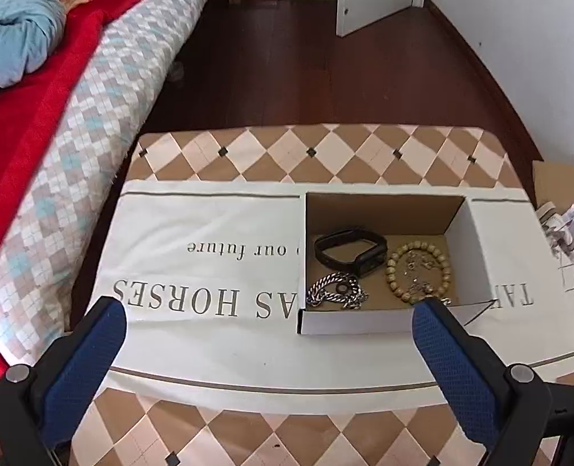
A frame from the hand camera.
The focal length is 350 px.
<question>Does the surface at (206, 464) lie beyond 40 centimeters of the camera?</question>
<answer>No</answer>
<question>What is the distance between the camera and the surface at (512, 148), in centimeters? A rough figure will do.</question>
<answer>112 centimeters</answer>
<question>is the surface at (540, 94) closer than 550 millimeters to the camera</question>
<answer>No</answer>
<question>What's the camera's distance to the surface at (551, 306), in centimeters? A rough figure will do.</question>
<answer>34 centimeters</answer>
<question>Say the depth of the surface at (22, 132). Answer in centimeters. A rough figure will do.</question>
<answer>43 centimeters</answer>
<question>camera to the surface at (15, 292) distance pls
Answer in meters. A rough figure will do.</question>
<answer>0.33 meters</answer>
